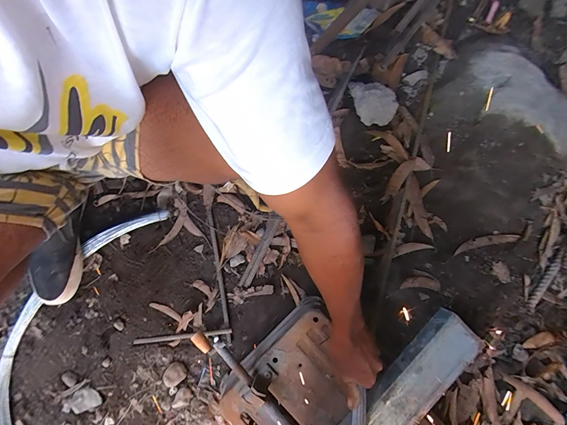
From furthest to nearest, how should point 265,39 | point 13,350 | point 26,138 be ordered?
point 13,350
point 26,138
point 265,39

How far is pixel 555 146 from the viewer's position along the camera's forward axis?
1.947ft

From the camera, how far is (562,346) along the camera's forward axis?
584 millimetres

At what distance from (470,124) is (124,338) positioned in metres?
0.89

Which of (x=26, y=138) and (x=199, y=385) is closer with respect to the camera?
(x=26, y=138)

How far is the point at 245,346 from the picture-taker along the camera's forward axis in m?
0.60

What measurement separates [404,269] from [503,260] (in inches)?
8.70

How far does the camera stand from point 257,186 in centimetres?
24.7

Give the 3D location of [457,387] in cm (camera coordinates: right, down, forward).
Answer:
(36.0, 36.2, 58.5)

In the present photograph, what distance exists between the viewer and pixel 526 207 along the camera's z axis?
63.4 centimetres

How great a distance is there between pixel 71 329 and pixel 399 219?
743mm

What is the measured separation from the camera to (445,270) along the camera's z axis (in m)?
0.63

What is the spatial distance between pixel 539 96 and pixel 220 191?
69.7cm

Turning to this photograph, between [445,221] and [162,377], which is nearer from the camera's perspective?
[162,377]

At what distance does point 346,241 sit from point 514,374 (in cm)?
56.2

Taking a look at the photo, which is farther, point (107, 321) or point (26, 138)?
point (107, 321)

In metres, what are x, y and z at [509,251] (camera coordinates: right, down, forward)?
(0.504, 0.086, 0.629)

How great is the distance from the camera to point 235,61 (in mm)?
170

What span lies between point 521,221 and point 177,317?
790 millimetres

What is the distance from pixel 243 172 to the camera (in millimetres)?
244

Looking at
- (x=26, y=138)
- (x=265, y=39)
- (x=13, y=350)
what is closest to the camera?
(x=265, y=39)

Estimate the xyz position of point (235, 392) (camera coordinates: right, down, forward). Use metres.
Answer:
(-0.090, 0.336, 0.528)

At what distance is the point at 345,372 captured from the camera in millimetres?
453
